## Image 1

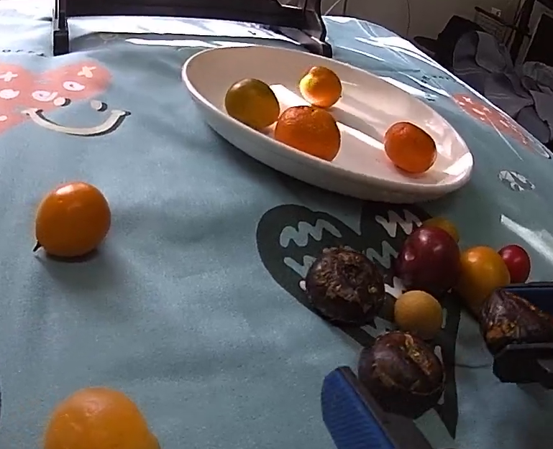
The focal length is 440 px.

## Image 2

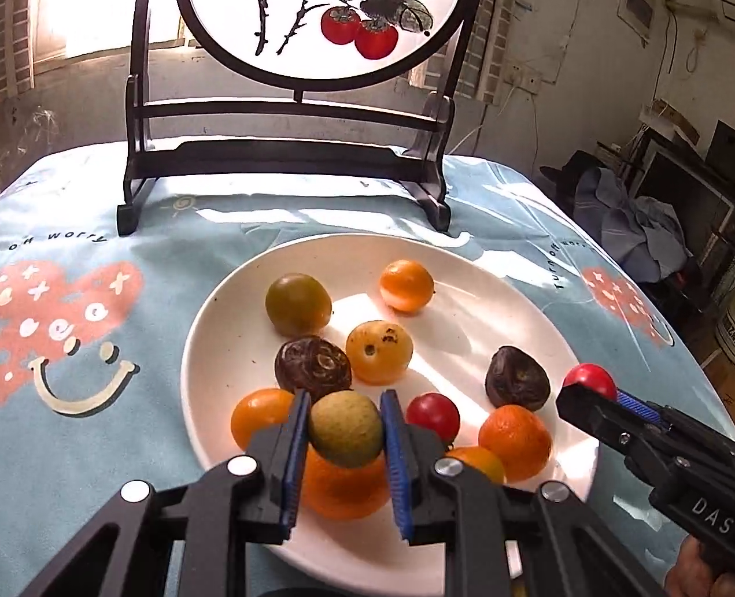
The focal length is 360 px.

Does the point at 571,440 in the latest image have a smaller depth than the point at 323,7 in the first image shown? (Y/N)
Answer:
Y.
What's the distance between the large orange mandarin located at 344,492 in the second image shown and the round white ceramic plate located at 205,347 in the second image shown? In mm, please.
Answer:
Around 105 millimeters.
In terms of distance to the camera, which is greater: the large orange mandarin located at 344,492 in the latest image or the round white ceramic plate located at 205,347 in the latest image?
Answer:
The round white ceramic plate.
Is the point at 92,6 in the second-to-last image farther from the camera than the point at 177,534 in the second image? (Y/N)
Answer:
Y.
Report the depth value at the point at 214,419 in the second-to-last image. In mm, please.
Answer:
Around 158 millimeters.
